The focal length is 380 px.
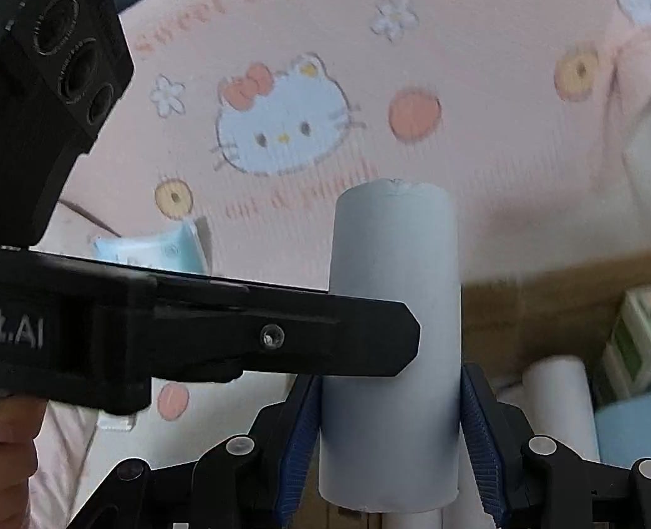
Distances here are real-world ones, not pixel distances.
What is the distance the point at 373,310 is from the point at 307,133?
1.462 feet

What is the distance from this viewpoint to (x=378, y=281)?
112 millimetres

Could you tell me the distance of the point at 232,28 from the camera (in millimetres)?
405

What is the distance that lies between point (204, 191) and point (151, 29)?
23.9 centimetres

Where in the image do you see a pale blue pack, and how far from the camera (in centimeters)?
[648, 443], 13.6 centimeters

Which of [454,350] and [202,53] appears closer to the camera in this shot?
[454,350]

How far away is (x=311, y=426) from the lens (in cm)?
10.2

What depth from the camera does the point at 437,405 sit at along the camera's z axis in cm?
10.3

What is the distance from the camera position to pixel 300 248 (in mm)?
561

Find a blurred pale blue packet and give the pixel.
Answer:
(161, 250)

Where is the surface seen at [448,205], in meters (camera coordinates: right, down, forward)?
(0.041, -0.020, 0.123)

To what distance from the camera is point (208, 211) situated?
20.51 inches

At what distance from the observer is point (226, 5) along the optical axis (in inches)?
14.96

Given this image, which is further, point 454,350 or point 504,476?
point 454,350

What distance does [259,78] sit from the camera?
45.2 cm

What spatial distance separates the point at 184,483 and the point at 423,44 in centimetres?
46.1

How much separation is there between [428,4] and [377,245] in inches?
15.13

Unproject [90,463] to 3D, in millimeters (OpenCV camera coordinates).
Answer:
(-367, 290, 439)

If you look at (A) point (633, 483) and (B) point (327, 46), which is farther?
(B) point (327, 46)
